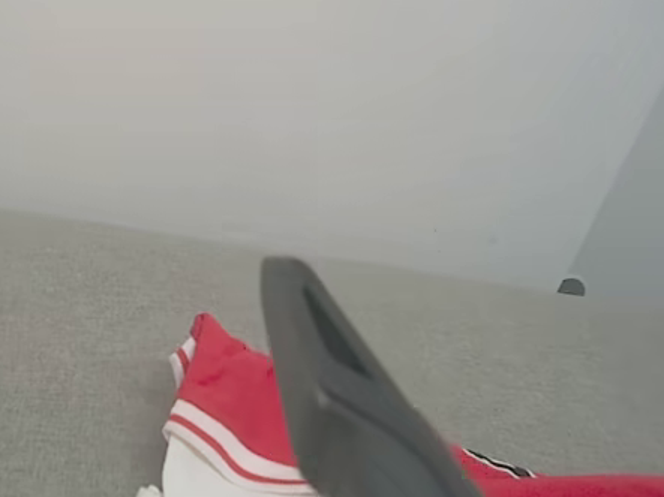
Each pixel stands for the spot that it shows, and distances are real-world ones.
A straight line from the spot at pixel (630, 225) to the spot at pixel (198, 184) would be 0.474 m long.
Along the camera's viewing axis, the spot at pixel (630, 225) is 0.901 m out.
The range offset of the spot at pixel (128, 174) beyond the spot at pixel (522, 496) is 0.328 m.
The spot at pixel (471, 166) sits 0.786 m from the camera.
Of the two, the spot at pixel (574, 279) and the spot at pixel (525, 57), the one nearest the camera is the spot at pixel (525, 57).
